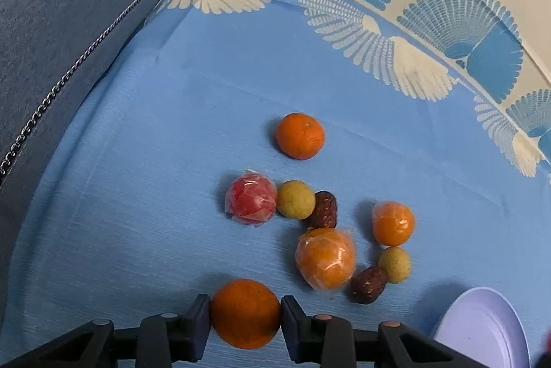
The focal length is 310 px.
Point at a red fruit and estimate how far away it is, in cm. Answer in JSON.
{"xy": [251, 196], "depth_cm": 18.9}
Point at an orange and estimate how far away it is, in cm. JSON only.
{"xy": [244, 309], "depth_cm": 13.6}
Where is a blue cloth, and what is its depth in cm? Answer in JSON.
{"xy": [127, 231], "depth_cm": 18.1}
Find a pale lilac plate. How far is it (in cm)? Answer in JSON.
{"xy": [480, 326], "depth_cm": 22.9}
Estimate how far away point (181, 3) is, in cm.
29.3
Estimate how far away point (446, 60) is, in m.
0.389
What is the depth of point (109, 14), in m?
0.187
